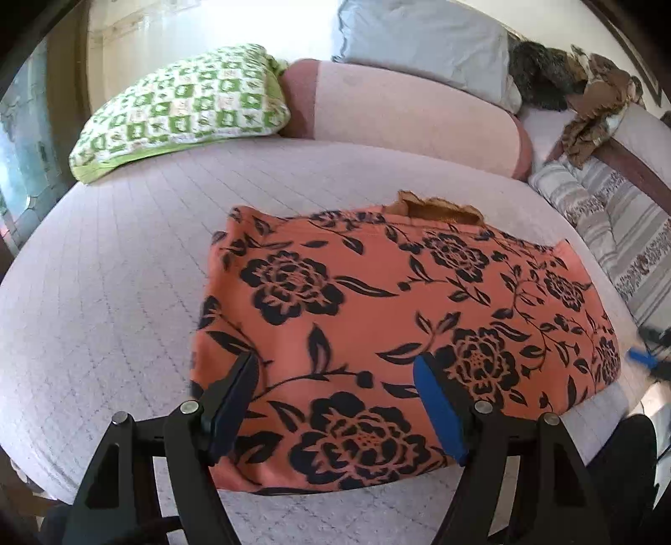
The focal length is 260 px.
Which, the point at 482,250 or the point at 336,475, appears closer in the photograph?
the point at 336,475

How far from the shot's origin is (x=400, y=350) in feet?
0.536

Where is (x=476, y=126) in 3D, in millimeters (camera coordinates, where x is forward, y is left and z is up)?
(524, -393, 440)

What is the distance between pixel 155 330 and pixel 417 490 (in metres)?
0.227

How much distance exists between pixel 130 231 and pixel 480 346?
0.400m

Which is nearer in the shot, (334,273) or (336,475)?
(336,475)

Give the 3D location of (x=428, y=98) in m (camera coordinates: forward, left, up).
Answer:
(0.495, -0.243, 0.482)

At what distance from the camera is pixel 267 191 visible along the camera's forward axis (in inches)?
13.09

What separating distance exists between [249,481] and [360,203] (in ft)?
1.073

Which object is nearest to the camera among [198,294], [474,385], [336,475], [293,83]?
[336,475]

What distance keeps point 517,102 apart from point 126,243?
1.046 meters

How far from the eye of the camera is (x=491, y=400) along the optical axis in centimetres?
14.1

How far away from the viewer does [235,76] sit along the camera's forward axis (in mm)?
357

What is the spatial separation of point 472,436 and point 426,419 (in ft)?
0.268

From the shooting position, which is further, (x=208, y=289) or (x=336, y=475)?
(x=208, y=289)

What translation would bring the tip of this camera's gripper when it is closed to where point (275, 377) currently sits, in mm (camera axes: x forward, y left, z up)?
(12, 34, -18)

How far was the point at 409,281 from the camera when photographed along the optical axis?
211mm

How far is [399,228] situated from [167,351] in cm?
25.1

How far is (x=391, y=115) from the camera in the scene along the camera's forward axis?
1.714 feet

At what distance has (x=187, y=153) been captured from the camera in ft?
1.358

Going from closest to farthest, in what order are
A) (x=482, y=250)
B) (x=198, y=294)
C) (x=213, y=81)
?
(x=198, y=294)
(x=482, y=250)
(x=213, y=81)

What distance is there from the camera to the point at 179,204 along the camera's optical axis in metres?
0.296

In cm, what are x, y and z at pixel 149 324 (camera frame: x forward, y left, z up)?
(17.6, 15.5, -3.2)

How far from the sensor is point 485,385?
0.150 m

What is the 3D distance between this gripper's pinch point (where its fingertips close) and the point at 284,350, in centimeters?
3.8

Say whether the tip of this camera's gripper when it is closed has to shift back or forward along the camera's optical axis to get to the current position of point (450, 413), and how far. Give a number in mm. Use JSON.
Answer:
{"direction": "back", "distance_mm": 58}

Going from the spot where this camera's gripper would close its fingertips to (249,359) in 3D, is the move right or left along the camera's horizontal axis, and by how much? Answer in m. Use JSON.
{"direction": "left", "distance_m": 0.034}
